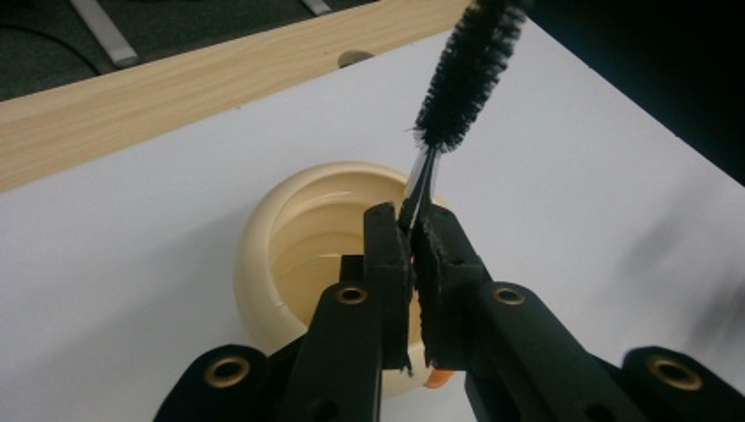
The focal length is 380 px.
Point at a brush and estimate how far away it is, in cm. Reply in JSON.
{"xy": [485, 36], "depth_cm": 7.9}
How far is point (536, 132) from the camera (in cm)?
37.6
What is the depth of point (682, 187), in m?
0.39
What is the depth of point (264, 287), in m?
0.14
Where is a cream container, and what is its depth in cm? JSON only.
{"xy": [303, 225], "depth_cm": 20.2}
